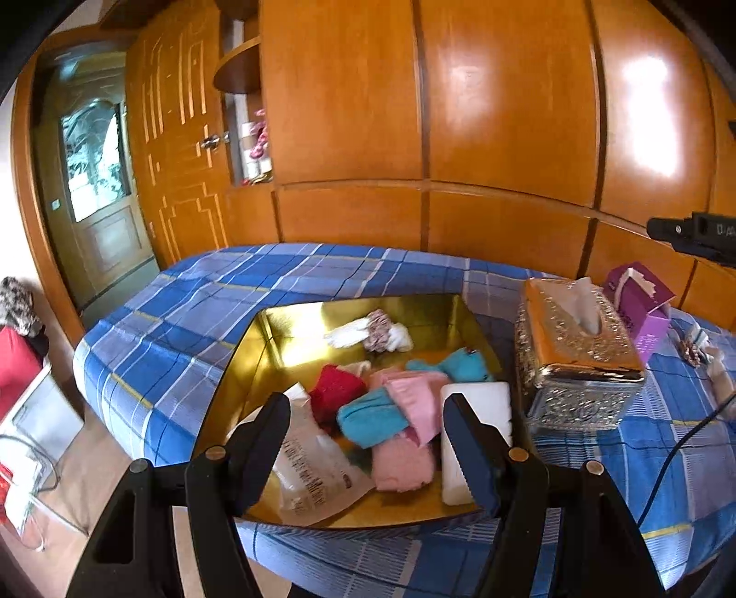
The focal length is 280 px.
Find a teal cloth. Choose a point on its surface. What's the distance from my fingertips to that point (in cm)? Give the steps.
Where the fingertips would meet: pixel (365, 394), depth ≈ 13.1 cm
Teal cloth: pixel (373, 421), depth ≈ 21.3 cm
Forward = object depth - fingertip depth = 21.3 - 13.1 = 8.2 cm
Right of the fingertips ≈ 0.6 cm
Down from the fingertips ≈ 4.4 cm
Straight-line distance = √(forward² + right² + down²) = √(8.2² + 0.6² + 4.4²) = 9.3 cm
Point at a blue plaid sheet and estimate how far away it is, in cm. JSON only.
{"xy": [193, 295], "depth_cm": 52.6}
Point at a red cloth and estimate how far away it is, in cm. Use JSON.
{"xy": [334, 391], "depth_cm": 25.8}
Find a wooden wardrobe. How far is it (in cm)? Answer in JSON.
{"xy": [460, 115], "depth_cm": 41.8}
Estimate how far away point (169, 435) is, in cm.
25.6
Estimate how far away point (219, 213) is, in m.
1.194
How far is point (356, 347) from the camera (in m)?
0.364
